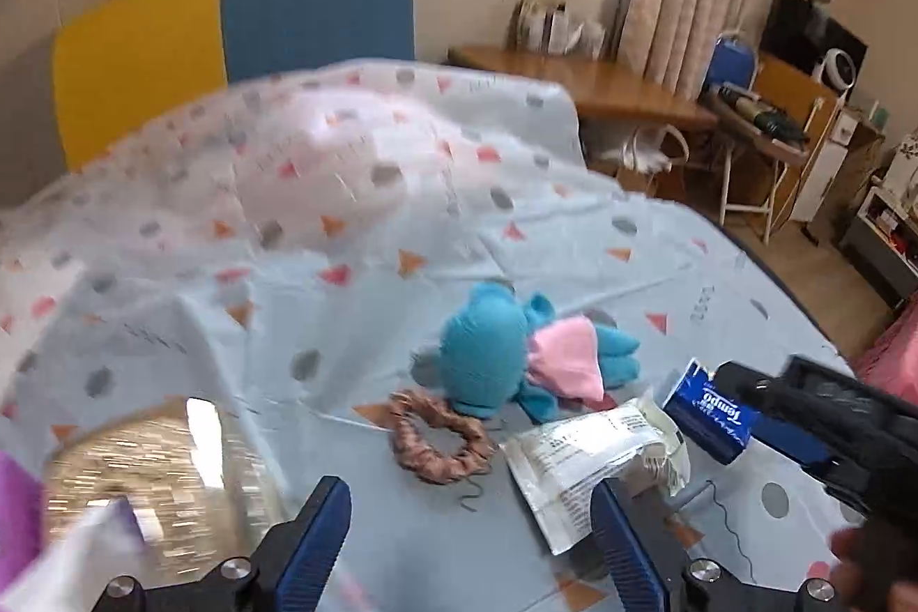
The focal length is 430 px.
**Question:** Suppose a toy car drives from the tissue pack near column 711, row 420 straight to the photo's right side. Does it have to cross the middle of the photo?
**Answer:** no

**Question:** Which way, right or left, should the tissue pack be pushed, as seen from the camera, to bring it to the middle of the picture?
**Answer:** left

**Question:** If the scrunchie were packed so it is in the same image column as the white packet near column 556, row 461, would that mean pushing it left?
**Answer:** no

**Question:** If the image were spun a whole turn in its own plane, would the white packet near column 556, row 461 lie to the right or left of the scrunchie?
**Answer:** right

